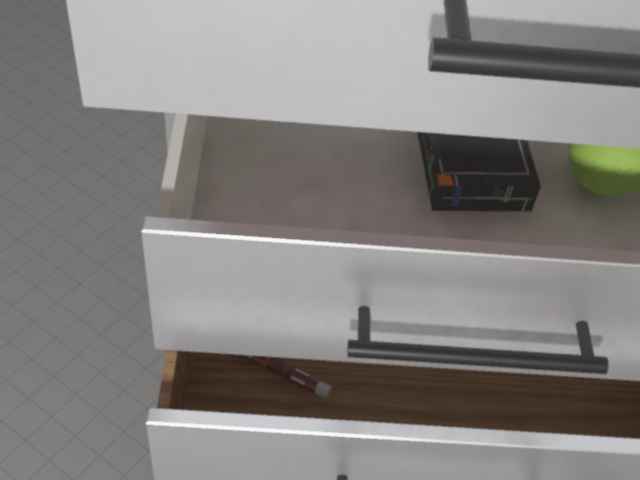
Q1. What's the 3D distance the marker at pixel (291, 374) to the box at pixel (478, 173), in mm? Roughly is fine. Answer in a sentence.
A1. The direct distance between the marker at pixel (291, 374) and the box at pixel (478, 173) works out to 226 millimeters.

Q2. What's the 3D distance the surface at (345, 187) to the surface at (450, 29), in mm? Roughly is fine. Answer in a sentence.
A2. The direct distance between the surface at (345, 187) and the surface at (450, 29) works out to 424 millimeters.

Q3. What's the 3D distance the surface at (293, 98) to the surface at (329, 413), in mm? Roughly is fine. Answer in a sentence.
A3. The direct distance between the surface at (293, 98) and the surface at (329, 413) works out to 446 millimeters.

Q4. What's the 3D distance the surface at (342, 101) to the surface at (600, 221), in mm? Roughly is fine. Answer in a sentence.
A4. The direct distance between the surface at (342, 101) and the surface at (600, 221) works out to 429 millimeters.

